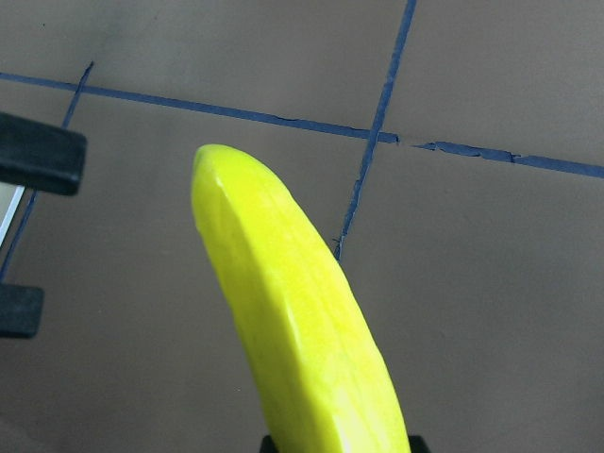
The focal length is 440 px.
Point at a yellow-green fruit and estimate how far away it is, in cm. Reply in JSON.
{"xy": [327, 396], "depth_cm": 11.4}
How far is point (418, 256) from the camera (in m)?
0.388
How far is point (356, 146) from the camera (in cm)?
43.2
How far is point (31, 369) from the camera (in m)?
0.484
